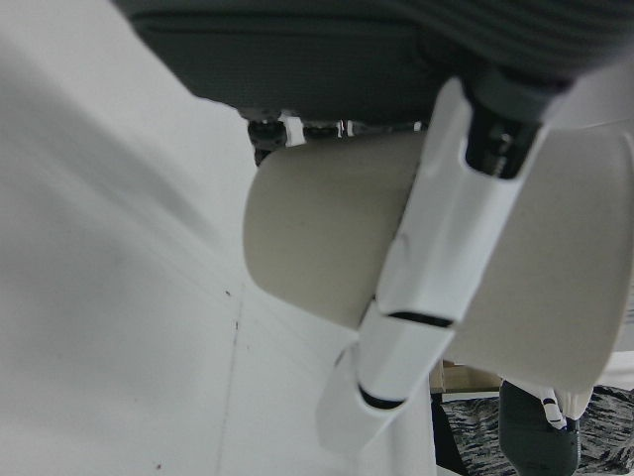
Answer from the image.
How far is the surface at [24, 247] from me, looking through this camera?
20.7 cm
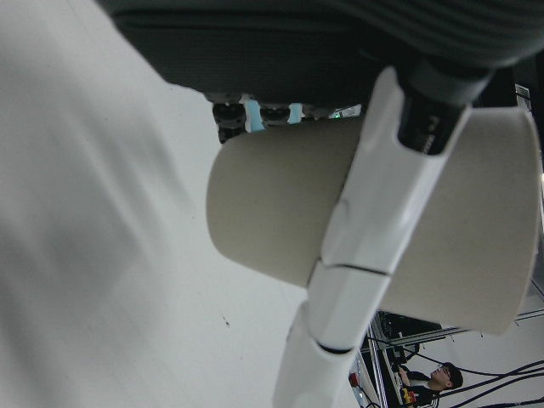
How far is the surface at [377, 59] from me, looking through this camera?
7.3 cm
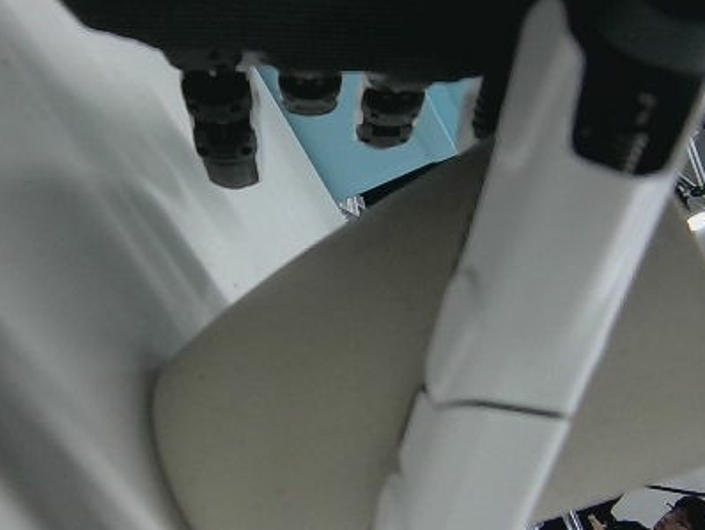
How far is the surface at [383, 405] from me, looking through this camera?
13.7 cm
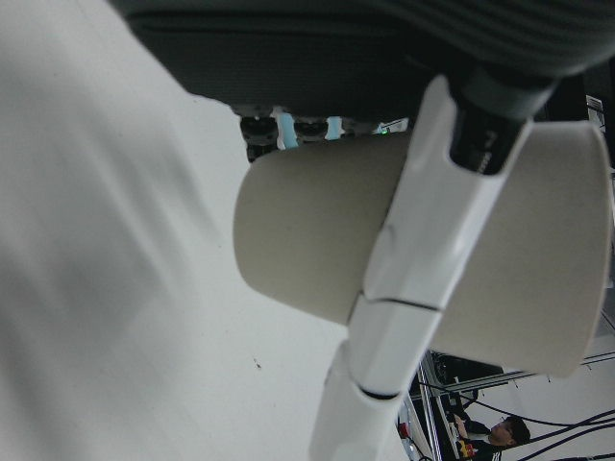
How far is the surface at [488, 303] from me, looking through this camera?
9.5 cm
